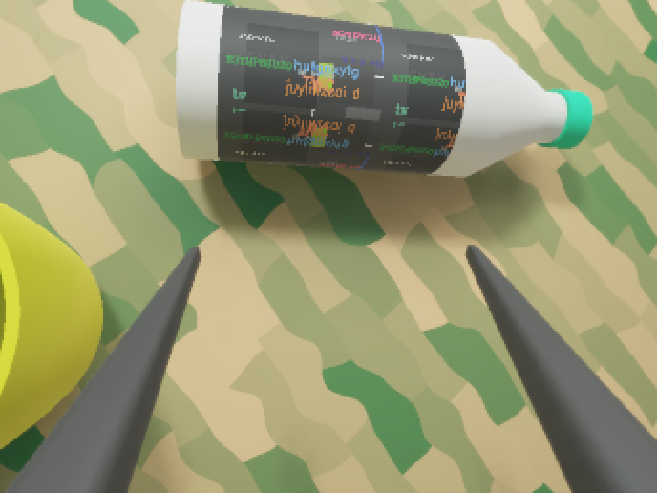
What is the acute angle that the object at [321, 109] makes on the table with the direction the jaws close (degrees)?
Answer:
1°.
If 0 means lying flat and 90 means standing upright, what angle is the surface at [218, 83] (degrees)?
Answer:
26°.
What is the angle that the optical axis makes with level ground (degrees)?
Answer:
76°.
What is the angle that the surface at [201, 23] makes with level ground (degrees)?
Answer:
15°.
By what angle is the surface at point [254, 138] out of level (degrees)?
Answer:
65°.
